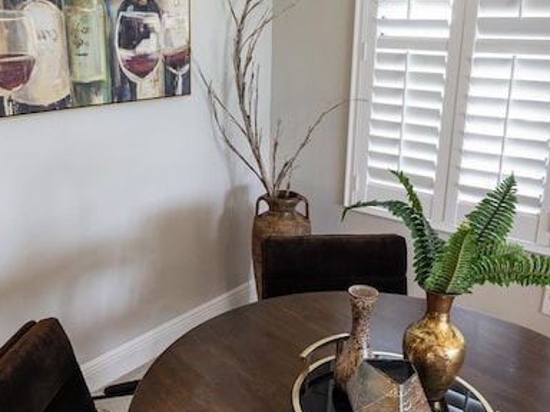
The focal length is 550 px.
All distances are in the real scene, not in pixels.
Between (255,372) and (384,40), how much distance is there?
1.67 meters

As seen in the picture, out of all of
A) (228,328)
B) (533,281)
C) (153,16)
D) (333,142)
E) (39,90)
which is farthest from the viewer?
(333,142)

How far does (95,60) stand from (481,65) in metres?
1.48

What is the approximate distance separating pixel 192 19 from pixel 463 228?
5.56 feet

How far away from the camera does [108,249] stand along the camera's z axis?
7.29 ft

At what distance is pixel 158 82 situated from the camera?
2217 mm

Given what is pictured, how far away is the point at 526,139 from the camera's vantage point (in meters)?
2.15

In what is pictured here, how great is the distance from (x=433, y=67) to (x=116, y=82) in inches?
50.5

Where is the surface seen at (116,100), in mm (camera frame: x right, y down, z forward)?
(-603, -400, 2070)

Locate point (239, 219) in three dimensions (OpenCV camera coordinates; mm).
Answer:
(-184, 70, 2868)

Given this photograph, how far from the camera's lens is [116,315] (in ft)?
7.67

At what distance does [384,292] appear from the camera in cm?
181

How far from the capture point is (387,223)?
261 cm

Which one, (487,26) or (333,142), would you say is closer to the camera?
(487,26)

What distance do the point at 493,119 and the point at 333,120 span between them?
0.75 m

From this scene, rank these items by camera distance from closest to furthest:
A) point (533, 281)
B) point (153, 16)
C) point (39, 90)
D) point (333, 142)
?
point (533, 281), point (39, 90), point (153, 16), point (333, 142)

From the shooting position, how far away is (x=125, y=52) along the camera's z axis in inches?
80.7

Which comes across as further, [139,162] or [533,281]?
[139,162]

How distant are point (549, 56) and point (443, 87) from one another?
0.40 metres

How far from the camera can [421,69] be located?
233 cm

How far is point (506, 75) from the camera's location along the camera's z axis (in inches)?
84.5

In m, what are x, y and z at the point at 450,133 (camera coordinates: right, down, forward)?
(0.73, -0.30, 2.30)

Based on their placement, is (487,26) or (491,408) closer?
(491,408)
